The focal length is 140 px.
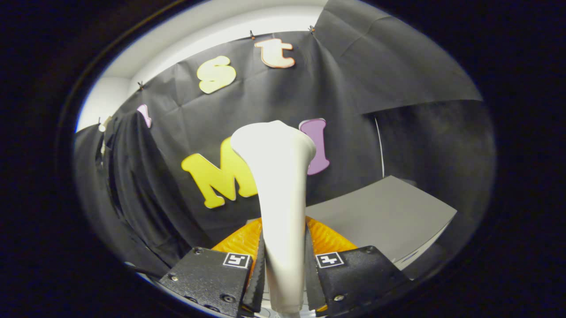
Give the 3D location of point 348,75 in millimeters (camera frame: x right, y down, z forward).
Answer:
(285, -456, 494)

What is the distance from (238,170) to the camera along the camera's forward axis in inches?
24.41

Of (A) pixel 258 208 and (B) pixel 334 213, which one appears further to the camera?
(A) pixel 258 208

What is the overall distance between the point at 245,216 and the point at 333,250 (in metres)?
0.689

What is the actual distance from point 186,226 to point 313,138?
2.888 ft

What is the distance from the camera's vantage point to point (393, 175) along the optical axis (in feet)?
1.788

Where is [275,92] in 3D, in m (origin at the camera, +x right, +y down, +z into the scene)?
(-0.054, -0.360, 0.584)

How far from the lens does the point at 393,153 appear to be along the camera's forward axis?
20.27 inches

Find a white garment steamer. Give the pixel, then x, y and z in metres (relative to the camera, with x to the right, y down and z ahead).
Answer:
(278, 190), at (-0.007, 0.028, 0.119)

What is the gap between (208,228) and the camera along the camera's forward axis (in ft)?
2.088

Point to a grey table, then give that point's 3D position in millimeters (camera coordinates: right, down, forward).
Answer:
(384,207), at (247, 135, 277)

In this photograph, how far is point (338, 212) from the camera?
0.334 m

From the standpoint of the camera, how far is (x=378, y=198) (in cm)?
32.5

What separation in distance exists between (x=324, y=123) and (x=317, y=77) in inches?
11.09

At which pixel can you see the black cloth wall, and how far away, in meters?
[265,101], 0.592 meters

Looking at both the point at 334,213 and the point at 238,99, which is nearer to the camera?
the point at 334,213

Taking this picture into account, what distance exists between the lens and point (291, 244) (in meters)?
0.091

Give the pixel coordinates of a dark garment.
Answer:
[128, 185]

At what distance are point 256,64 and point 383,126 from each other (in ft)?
2.312

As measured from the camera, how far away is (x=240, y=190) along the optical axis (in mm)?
640
